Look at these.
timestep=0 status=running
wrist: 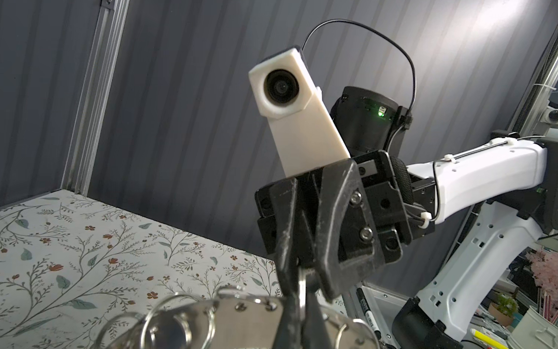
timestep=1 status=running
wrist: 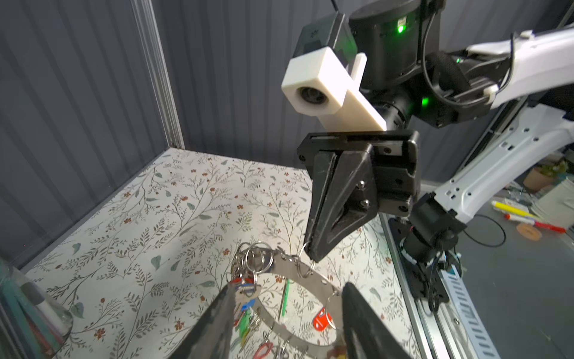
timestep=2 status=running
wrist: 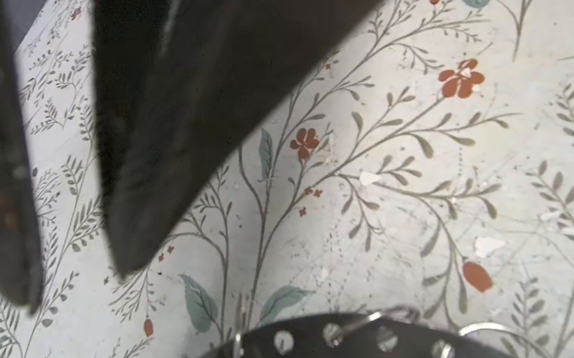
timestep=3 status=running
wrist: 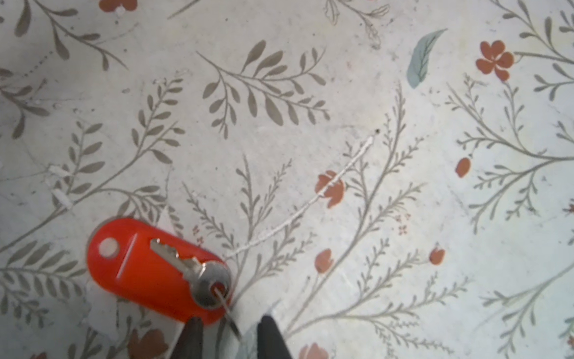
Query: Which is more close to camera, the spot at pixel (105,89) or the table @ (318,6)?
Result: The spot at pixel (105,89).
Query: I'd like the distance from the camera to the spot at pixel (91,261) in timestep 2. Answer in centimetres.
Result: It's roughly 26.5 cm from the lens.
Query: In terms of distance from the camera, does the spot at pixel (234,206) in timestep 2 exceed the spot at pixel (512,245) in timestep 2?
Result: yes
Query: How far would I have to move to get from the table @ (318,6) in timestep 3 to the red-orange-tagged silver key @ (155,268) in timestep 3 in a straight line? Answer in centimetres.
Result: About 11.3 cm, straight-line.
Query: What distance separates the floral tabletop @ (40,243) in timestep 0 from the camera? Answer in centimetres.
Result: The floral tabletop @ (40,243) in timestep 0 sits about 46.2 cm away.
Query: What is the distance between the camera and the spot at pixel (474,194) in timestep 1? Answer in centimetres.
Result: The spot at pixel (474,194) in timestep 1 sits about 35.0 cm away.
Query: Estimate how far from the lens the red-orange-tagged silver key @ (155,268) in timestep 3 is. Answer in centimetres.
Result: Estimated at 10.4 cm.
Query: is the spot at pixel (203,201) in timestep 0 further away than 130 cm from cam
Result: no
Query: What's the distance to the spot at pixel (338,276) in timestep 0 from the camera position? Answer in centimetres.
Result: It's about 10.6 cm away.
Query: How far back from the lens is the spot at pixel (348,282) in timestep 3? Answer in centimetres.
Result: 13.1 cm from the camera.
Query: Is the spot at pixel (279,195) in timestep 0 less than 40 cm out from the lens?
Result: yes
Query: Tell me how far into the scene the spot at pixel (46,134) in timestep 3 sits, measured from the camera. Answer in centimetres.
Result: Close to 9.6 cm.
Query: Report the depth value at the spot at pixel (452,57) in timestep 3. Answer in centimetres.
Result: Estimated at 15.5 cm.
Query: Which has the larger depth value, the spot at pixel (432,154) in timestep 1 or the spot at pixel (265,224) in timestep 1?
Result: The spot at pixel (432,154) in timestep 1 is further away.
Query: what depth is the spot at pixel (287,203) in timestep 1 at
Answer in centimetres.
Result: Estimated at 56.2 cm.
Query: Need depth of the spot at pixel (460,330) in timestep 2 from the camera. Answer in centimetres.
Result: About 17.0 cm from the camera.
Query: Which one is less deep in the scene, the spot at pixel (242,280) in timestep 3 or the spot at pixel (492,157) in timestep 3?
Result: Pretty sure it's the spot at pixel (242,280) in timestep 3.
